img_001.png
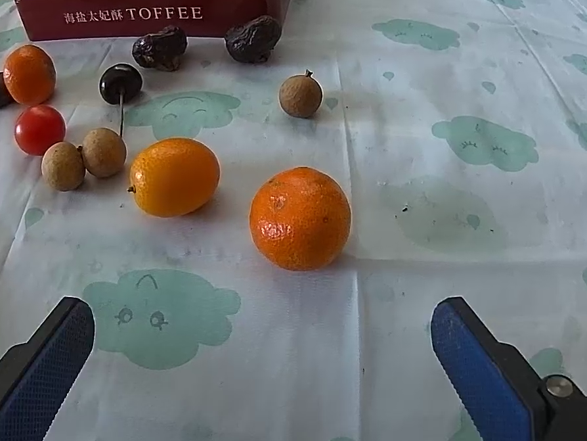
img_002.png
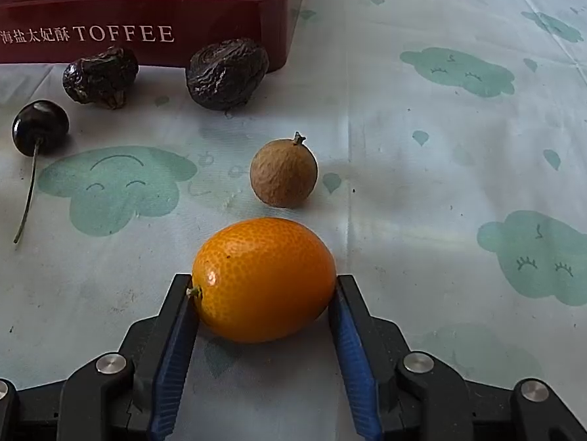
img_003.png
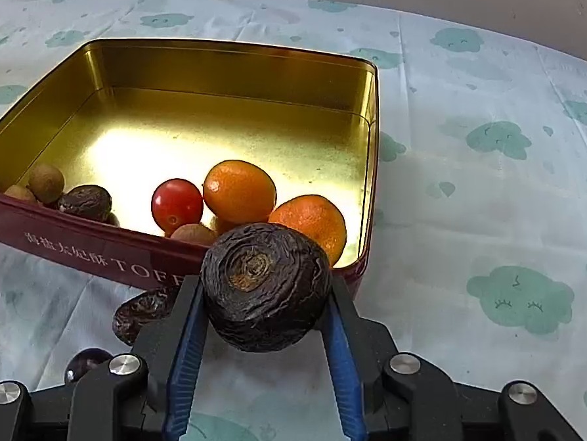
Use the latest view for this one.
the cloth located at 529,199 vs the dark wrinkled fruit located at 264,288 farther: the cloth
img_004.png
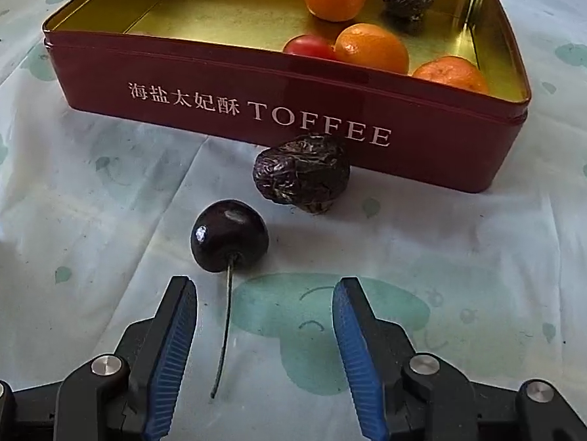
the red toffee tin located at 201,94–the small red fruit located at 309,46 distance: 60 mm
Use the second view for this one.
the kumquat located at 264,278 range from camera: 102 mm
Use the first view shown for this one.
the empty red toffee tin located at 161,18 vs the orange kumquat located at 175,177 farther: the empty red toffee tin
